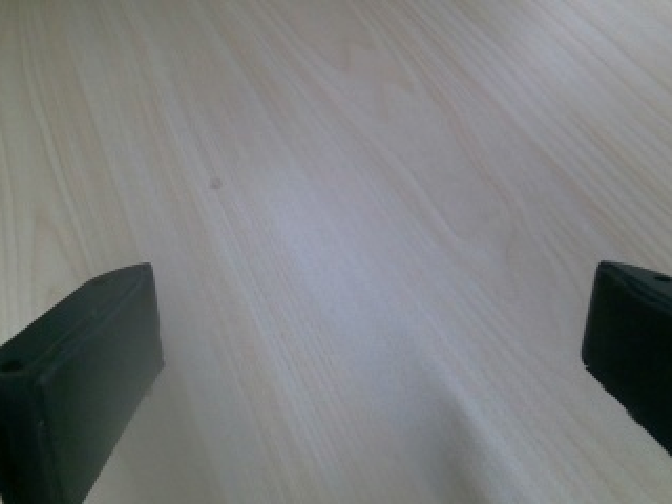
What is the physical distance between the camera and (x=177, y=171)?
0.21 m

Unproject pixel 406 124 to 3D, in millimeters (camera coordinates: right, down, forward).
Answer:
(34, -61, 220)

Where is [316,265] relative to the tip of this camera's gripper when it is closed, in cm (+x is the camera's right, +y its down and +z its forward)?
(-1.5, -0.1, 7.5)

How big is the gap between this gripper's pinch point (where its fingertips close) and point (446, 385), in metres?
0.07

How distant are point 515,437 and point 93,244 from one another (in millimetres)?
184

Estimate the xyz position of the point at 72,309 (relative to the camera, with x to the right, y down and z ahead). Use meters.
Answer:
(-0.044, 0.010, 0.074)

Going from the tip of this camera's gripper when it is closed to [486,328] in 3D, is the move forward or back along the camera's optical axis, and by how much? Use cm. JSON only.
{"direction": "forward", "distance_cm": 5.8}

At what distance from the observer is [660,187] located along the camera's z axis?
0.19 meters

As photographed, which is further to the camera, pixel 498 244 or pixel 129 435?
pixel 498 244

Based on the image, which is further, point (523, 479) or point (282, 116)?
point (282, 116)

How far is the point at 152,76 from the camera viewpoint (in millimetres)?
246

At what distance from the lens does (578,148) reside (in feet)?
0.68

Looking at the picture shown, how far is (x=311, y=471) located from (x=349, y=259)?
0.263ft

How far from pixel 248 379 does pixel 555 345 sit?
0.11 metres

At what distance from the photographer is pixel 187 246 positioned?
0.20 m

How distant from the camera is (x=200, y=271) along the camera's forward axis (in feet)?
0.62

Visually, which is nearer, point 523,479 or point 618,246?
point 523,479

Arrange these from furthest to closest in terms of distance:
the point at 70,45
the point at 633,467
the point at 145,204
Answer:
the point at 70,45, the point at 145,204, the point at 633,467

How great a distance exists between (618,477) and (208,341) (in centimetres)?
14.7

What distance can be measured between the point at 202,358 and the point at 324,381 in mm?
47

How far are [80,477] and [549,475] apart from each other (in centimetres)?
13.8

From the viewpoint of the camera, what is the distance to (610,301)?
0.09 m

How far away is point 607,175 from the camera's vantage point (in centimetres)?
19.9

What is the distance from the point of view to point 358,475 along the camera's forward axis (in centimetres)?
15.0

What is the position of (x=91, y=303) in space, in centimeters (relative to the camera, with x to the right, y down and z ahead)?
(-4.1, 0.9, 7.6)

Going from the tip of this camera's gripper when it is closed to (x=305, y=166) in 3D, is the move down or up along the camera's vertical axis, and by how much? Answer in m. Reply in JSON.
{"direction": "up", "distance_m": 0.046}

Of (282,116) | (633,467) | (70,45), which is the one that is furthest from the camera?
(70,45)
